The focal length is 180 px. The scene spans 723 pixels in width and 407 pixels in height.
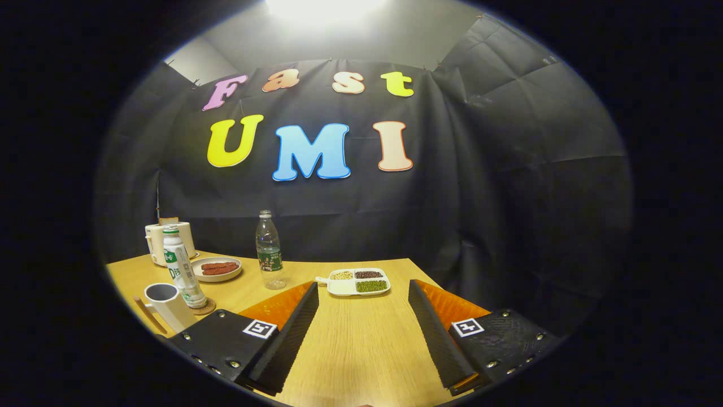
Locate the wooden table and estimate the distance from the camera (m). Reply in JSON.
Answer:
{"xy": [362, 345], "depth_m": 0.209}

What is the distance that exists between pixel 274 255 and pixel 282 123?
69.6cm

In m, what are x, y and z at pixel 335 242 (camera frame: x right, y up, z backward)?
(-0.132, -0.151, -0.749)

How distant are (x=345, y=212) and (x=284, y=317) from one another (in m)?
0.680

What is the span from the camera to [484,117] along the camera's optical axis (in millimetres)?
546

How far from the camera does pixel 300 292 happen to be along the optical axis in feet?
0.399

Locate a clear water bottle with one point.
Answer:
(269, 257)

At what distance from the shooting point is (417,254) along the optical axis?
806mm

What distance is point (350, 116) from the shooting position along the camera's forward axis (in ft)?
2.524

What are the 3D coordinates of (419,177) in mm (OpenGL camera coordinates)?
(239, 175, -803)

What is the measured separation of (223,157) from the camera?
656 millimetres

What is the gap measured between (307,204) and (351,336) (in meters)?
0.607

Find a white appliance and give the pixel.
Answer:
(155, 243)

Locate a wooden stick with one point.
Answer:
[149, 314]

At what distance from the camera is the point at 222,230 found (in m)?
0.636

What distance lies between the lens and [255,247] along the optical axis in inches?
26.33

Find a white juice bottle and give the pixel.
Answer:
[182,272]

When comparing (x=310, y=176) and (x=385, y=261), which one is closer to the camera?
(x=385, y=261)

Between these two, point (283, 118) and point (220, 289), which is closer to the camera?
point (220, 289)

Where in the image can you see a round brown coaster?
[207, 308]

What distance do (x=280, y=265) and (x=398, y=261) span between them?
386 millimetres

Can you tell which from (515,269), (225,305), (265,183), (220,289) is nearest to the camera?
(225,305)

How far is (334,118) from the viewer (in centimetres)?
75.7
